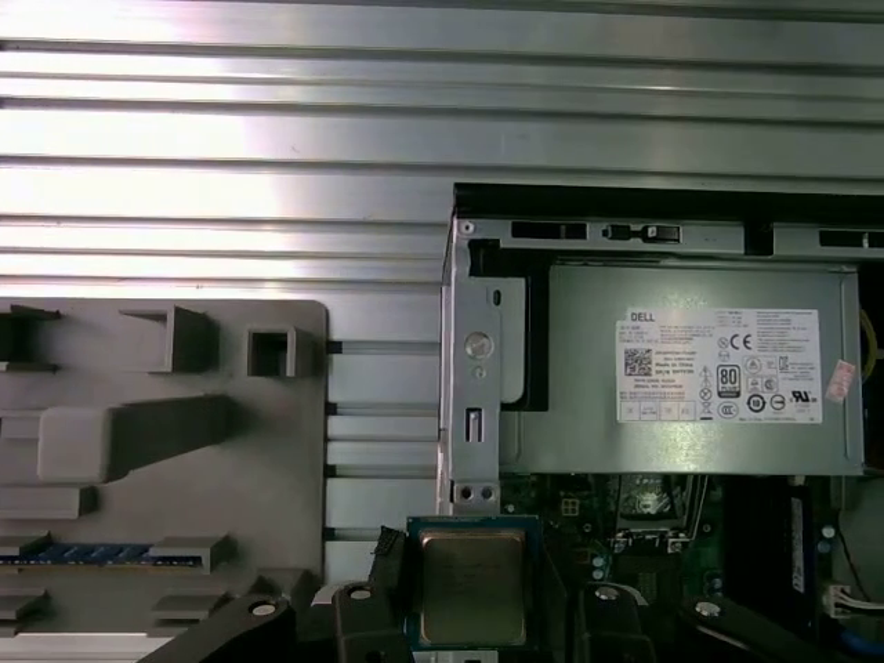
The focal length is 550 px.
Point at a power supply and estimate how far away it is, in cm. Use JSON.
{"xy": [691, 372], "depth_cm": 20.1}
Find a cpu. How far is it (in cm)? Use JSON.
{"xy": [473, 587], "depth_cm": 14.9}
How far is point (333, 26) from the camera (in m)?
0.370
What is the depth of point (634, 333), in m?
0.202
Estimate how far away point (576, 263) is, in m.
0.202
